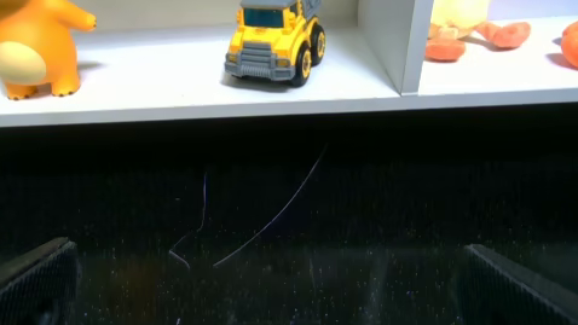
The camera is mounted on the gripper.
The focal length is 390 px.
the spot at x=520, y=175 behind the spot at x=133, y=102 (depth): 80 mm
3D dist the spot at x=65, y=266 to the spot at x=133, y=102: 227 mm
excess range of the spot at x=362, y=119 relative to the spot at x=573, y=221: 136 mm
estimated depth of the spot at x=65, y=266: 91 mm
distance between the spot at x=305, y=324 and the spot at x=36, y=103: 268 mm
range to the spot at x=36, y=103: 298 mm
